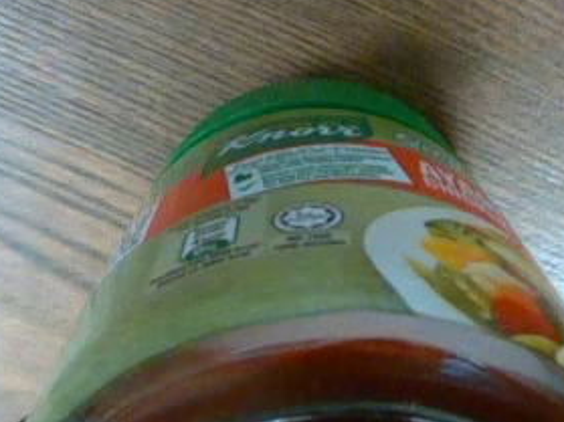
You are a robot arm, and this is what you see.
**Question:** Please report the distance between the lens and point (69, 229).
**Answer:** 15.8 centimetres

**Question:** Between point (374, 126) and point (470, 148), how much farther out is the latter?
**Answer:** 2.8 centimetres

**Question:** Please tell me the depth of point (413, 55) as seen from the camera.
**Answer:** 12.5 centimetres

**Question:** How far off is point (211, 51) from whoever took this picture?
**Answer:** 13.3 centimetres

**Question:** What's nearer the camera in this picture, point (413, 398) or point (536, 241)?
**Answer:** Point (413, 398)

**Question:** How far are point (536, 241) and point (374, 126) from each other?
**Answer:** 5.6 centimetres

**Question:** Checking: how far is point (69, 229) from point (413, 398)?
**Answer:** 12.1 centimetres

